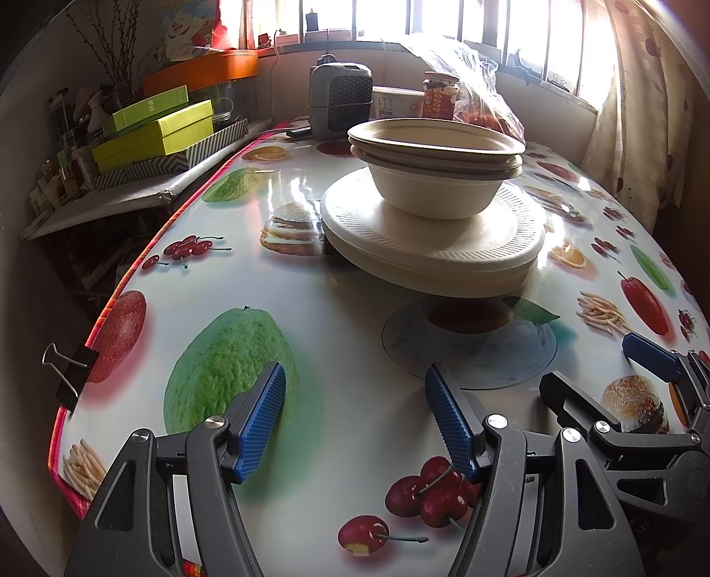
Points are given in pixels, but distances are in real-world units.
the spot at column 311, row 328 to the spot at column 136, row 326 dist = 12.5 centimeters.
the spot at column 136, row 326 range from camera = 14.3 centimeters.
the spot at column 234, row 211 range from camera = 23.2 centimeters.
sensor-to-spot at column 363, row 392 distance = 12.1 centimeters.
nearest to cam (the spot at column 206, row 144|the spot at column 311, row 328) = The spot at column 311, row 328.
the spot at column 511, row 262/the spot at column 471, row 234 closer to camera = The spot at column 511, row 262.
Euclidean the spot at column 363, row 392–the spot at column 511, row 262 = 10.8 centimeters.
